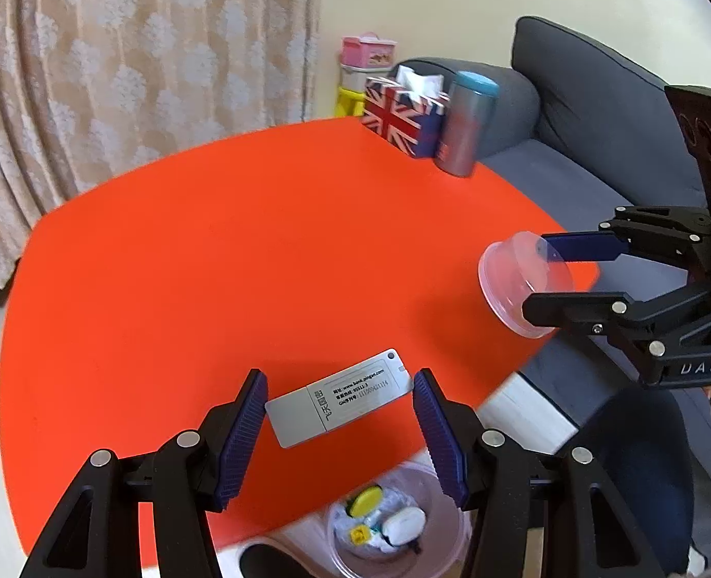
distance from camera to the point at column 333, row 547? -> 327 millimeters
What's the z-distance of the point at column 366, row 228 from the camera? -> 340 millimeters
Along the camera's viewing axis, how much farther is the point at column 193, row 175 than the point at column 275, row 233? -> 70 millimeters
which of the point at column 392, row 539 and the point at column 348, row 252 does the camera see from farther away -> the point at column 392, row 539
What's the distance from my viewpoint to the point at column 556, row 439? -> 642 millimeters
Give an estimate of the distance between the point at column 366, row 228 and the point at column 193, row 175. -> 267 millimeters
